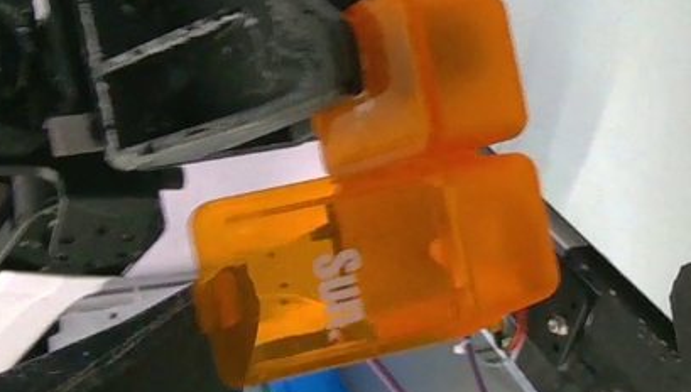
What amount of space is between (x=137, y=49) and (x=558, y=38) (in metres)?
0.39

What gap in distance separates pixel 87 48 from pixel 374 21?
0.304 feet

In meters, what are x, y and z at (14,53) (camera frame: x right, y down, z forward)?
(-0.105, -0.046, 0.253)

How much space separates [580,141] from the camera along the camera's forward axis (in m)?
0.49

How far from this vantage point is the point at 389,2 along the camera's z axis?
0.381 ft

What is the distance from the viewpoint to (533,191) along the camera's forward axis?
0.12 m

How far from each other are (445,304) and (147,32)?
0.359 ft

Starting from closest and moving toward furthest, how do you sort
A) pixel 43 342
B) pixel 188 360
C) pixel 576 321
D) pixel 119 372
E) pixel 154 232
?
pixel 119 372 < pixel 188 360 < pixel 154 232 < pixel 43 342 < pixel 576 321

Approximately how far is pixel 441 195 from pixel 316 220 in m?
0.02

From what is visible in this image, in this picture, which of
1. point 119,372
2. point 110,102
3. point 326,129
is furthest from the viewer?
point 110,102

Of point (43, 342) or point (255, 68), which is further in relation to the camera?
point (43, 342)

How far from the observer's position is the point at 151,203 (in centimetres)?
30.7

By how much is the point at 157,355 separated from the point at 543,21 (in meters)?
0.47

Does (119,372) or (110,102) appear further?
(110,102)

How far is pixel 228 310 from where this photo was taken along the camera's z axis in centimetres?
11.3

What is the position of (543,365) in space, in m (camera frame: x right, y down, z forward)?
(0.151, 0.130, 0.538)

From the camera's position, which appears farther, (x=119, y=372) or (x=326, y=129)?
(x=326, y=129)

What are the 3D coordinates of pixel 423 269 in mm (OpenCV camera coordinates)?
(12, 12, 114)

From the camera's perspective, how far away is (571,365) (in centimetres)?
50.8

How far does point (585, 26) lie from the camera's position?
48.2 centimetres

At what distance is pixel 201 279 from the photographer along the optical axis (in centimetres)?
11.3

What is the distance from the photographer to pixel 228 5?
0.505 ft
